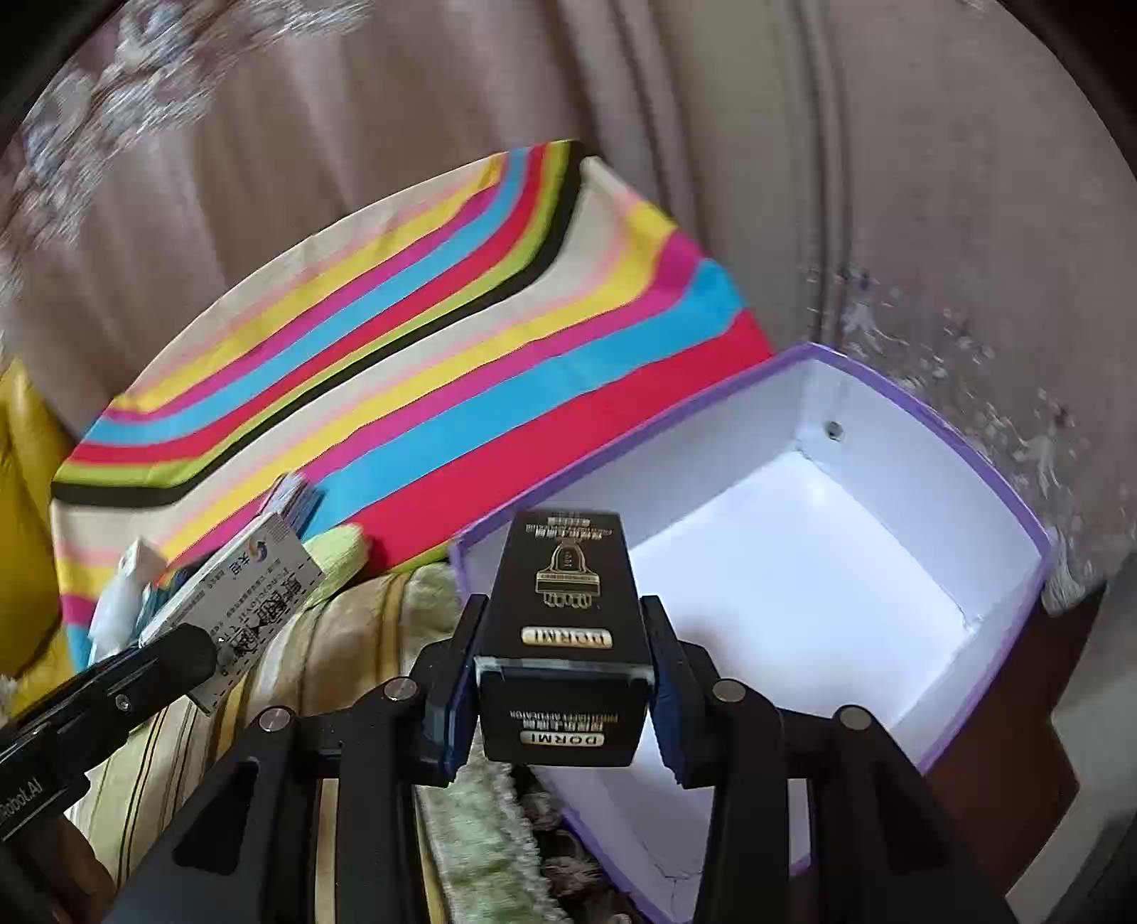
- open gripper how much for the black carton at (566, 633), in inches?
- Around 1.4 in
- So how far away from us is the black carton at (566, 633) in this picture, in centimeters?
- Around 9.2 cm
